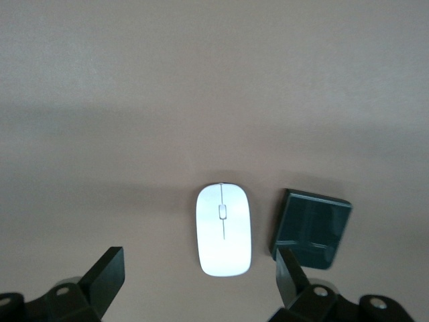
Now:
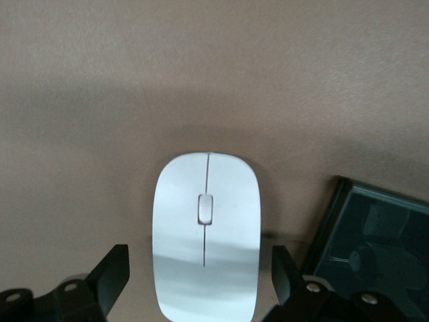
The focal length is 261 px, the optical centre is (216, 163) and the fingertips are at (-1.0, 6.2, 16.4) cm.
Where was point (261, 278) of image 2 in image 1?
[251, 247]
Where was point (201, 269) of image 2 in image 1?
[222, 241]
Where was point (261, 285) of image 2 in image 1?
[252, 251]
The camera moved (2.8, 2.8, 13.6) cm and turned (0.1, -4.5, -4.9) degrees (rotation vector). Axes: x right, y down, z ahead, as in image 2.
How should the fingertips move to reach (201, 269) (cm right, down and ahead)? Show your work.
Same point in image 1: (222, 241)
Lens distortion: small
With the camera's turn undone = (222, 241) rotated by (-0.1, 4.5, 4.9) degrees = (236, 243)
Shift in x = 236 - 201 = 35 px
Pixels from centre = 236 - 216 = 20 px
Depth = (focal length × move right - pixels from centre × move ahead) / shift = (261 × 2.8 - 20 × 13.6) / 35 = (730.8 - 272) / 35 = 458.8 / 35 = 13.1 cm
Right of the camera = (x - centre x) × depth / focal length = (201 - 216) × 13.1 / 261 = -0.8 cm
Down from the camera = (y - centre y) × depth / focal length = (269 - 163) × 13.1 / 261 = 5.3 cm
Offset = (right, down, depth) - fingertips = (-0.8, 5.3, 13.1) - (-1.0, 6.2, 16.4) = (0.2, -0.9, -3.3) cm
Is that point where the fingertips would close? maybe
